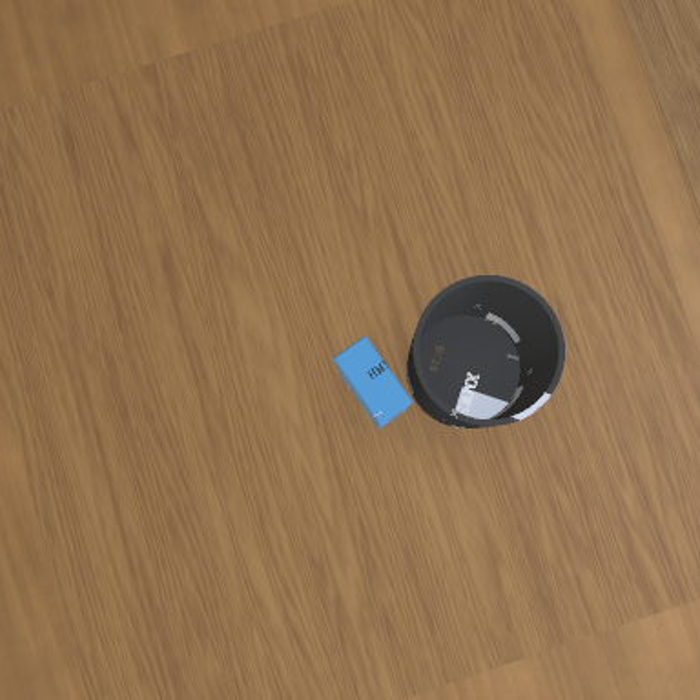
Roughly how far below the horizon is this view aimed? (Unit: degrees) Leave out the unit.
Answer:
84
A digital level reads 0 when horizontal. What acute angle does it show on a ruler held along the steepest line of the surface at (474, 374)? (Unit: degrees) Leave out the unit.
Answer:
0
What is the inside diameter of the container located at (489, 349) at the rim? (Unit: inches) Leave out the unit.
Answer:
2.7
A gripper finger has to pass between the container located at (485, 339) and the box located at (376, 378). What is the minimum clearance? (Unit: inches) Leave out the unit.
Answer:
0.3
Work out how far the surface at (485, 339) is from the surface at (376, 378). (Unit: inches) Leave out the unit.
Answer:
5.5
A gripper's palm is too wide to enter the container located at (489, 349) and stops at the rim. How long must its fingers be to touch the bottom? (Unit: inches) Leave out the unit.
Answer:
4.2
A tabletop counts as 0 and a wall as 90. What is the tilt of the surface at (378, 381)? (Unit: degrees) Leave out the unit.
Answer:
0
